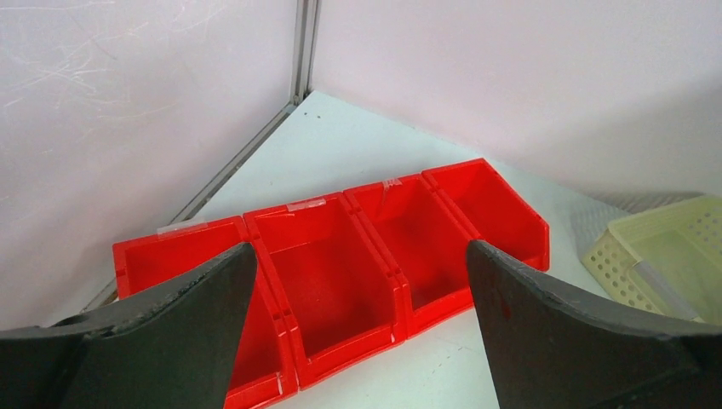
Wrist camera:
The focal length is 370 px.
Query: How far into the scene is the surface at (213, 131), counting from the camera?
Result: Close to 0.53 m.
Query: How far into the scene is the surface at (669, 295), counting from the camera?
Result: Close to 0.45 m.
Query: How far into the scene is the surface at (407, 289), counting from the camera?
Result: Close to 0.38 m.
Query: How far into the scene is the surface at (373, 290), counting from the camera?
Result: Close to 0.40 m.
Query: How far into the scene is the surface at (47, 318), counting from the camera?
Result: Close to 0.37 m.
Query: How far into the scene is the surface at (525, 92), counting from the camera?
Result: Close to 0.62 m.
